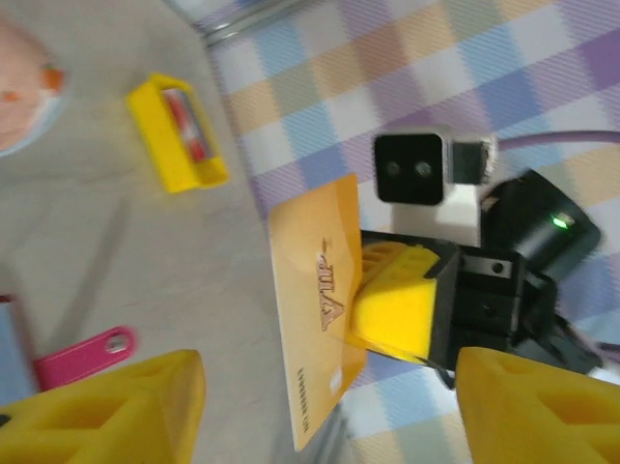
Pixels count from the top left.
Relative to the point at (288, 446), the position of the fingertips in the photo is higher.
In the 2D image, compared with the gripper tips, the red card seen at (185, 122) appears higher.
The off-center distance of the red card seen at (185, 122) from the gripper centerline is 15.9 centimetres left.
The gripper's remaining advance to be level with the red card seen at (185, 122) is 39.1 centimetres.
